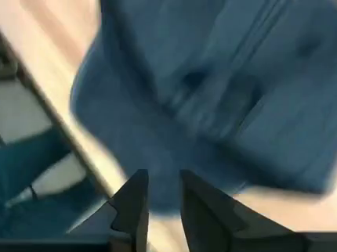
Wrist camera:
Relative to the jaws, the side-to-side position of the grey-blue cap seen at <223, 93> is 5.5 cm right.
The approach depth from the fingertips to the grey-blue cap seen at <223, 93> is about 11.6 cm.
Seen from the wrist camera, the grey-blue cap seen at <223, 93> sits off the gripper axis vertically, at 1.9 cm up.
